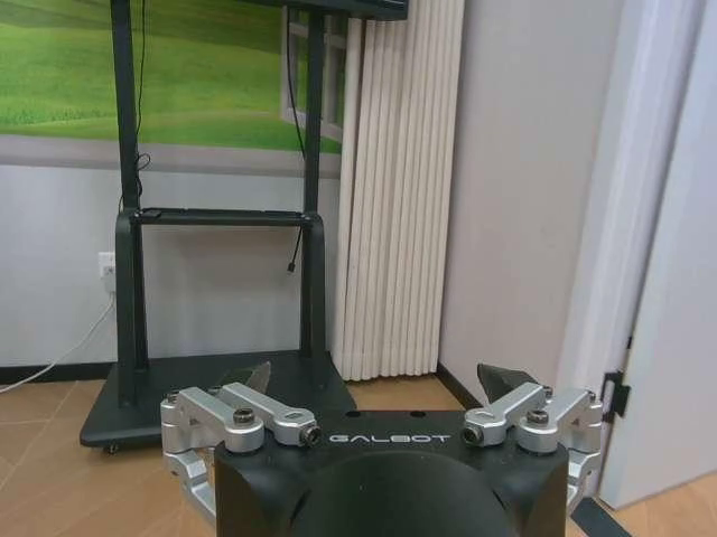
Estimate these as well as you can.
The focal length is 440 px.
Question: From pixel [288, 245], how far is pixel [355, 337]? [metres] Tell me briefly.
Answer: Just about 0.39 m.

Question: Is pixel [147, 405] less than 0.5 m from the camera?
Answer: no

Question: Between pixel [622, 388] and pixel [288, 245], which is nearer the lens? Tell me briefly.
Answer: Pixel [622, 388], it seems.

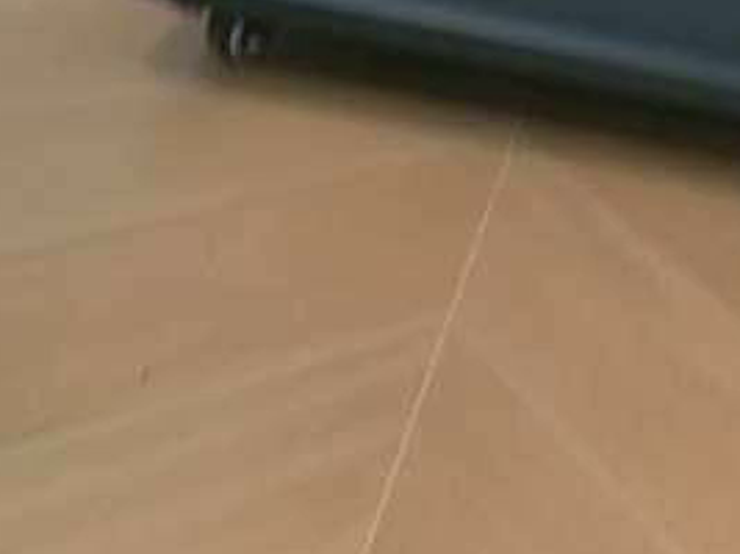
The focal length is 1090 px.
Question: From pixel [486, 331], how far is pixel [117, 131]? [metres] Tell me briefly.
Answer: Just about 0.26 m.

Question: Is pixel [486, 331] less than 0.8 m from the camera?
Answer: yes

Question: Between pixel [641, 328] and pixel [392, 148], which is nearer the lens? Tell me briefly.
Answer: Pixel [641, 328], it seems.

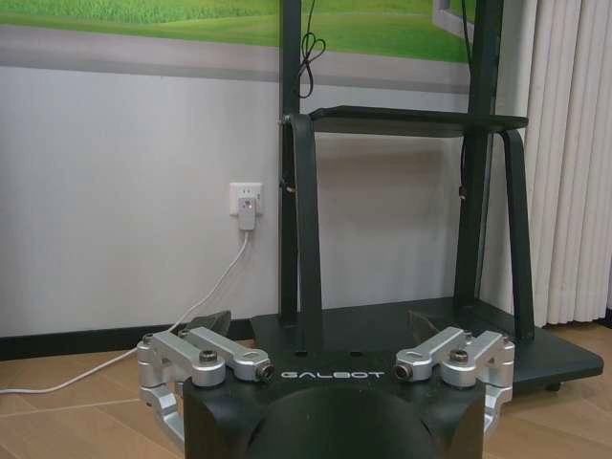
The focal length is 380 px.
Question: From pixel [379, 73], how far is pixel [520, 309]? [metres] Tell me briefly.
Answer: Just about 0.70 m.

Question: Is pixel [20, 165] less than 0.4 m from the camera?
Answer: no

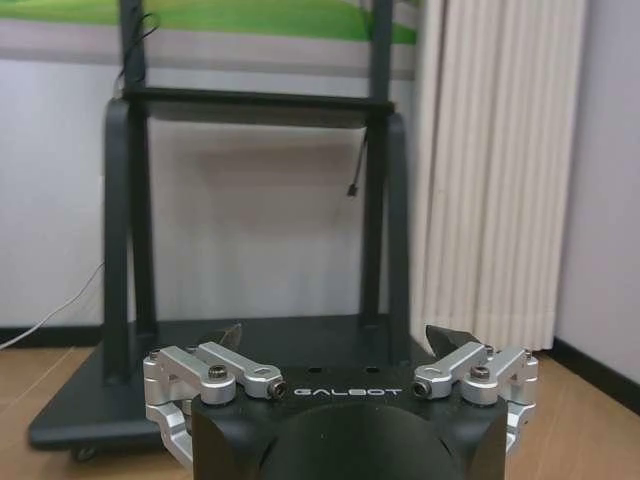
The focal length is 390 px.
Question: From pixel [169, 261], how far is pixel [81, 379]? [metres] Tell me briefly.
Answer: Just about 0.37 m.

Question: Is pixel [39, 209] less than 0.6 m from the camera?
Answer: no

